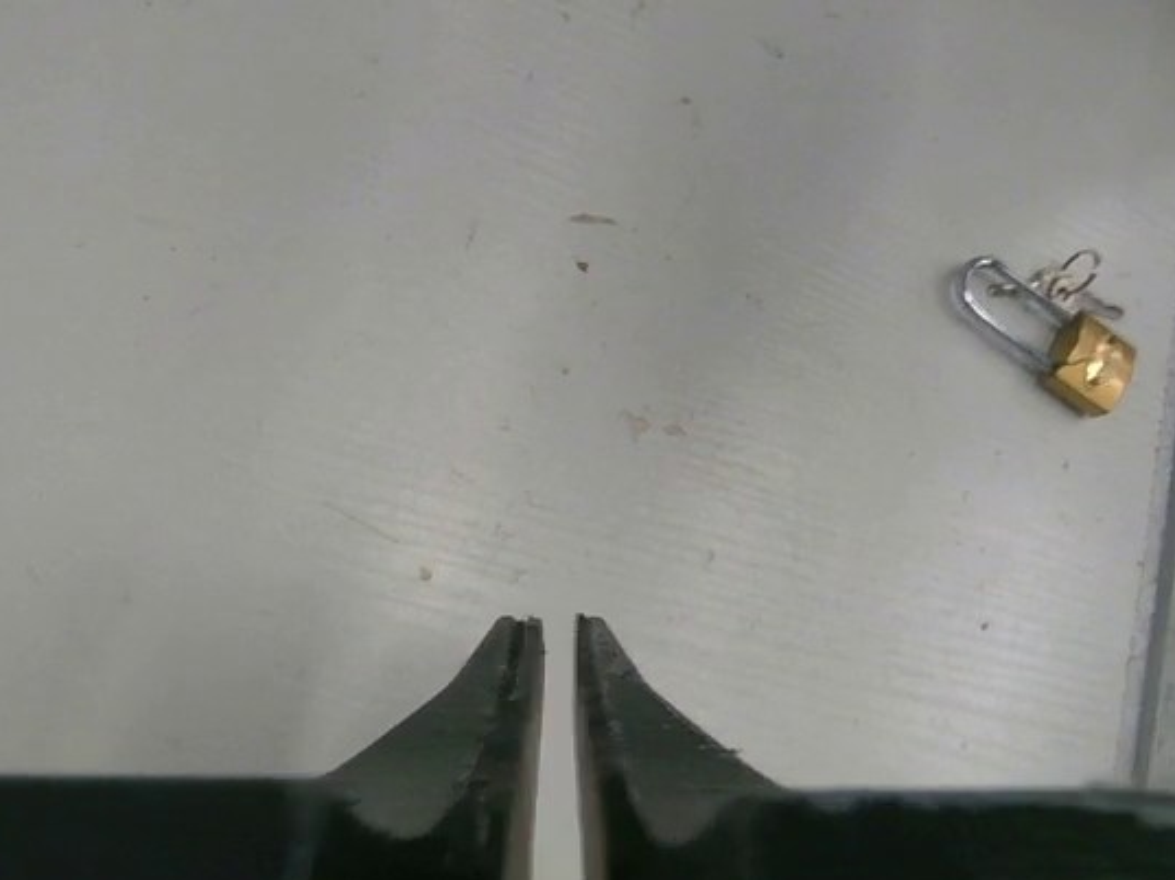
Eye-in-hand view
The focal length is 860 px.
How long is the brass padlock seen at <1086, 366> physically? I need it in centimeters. Best guess, 7.4 cm.
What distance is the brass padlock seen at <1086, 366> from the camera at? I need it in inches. The camera is 12.0 in from the brass padlock seen at <1086, 366>.
